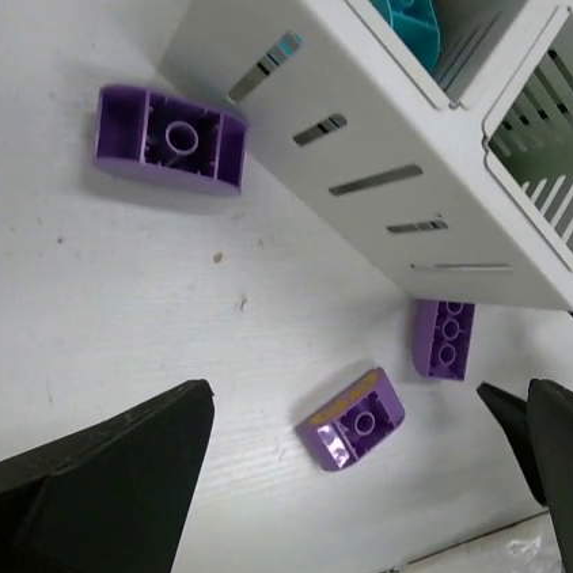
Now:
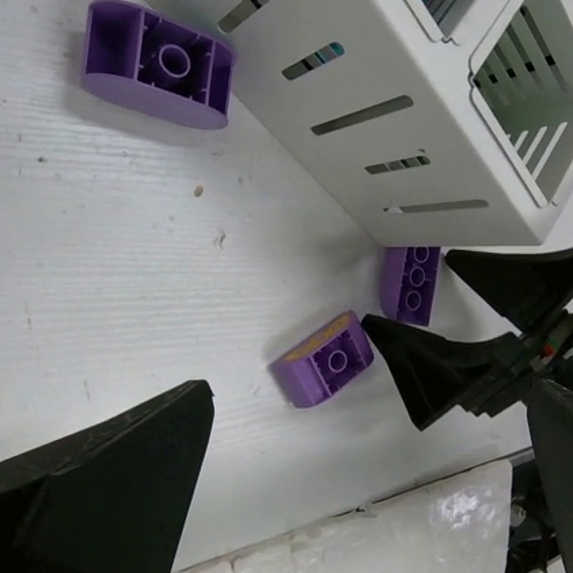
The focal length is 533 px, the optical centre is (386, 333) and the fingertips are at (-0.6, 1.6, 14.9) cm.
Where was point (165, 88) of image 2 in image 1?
[172, 166]
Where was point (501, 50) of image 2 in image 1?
[530, 92]
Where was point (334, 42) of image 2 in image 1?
[337, 113]
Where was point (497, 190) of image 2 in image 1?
[520, 255]
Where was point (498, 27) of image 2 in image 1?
[516, 83]
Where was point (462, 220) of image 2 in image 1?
[489, 281]
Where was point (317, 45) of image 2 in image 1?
[321, 116]
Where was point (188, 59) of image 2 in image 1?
[195, 134]
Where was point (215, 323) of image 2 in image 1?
[237, 389]
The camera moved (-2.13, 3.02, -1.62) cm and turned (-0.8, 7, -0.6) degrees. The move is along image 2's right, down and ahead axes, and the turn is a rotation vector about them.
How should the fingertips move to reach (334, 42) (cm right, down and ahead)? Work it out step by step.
In image 1: (337, 113)
Lens distortion: small
Corrected for the turn = (337, 113) rotated by (0.8, -7, 0.6) degrees = (272, 99)
Disparity in x = 272 − 334 = -62 px
Pixels from centre = 272 − 386 = -114 px
Depth = (focal length × move right − pixels from centre × move ahead) ÷ disparity = (533 × (-2.13) − (-114) × (-1.62)) ÷ (-62) = (-1135.29 − 184.68) ÷ (-62) = -1319.97 ÷ (-62) = 21.3 cm
Right of the camera = (x − centre x) × depth ÷ focal length = (334 − 386) × 21.3 ÷ 533 = -2.1 cm
Down from the camera = (y − centre y) × depth ÷ focal length = (42 − 333) × 21.3 ÷ 533 = -11.6 cm
Offset = (right, down, depth) − fingertips = (-2.1, -11.6, 21.3) − (-0.6, 1.6, 14.9) = (-1.5, -13.2, 6.4) cm
Between the fingers? no
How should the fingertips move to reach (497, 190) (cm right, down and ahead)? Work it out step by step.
In image 1: (520, 255)
Lens distortion: small
Corrected for the turn = (520, 255) rotated by (0.8, -7, 0.6) degrees = (454, 250)
Disparity in y = 250 − 190 = 60 px
Pixels from centre = 250 − 333 = -83 px
Depth = (focal length × move down − pixels from centre × move ahead) ÷ disparity = (533 × 3.02 − (-83) × (-1.62)) ÷ 60 = (1609.66 − 134.46) ÷ 60 = 1475.2 ÷ 60 = 24.6 cm
Right of the camera = (x − centre x) × depth ÷ focal length = (497 − 386) × 24.6 ÷ 533 = 5.1 cm
Down from the camera = (y − centre y) × depth ÷ focal length = (190 − 333) × 24.6 ÷ 533 = -6.6 cm
Offset = (right, down, depth) − fingertips = (5.1, -6.6, 24.6) − (-0.6, 1.6, 14.9) = (5.7, -8.2, 9.7) cm
Between the fingers? no
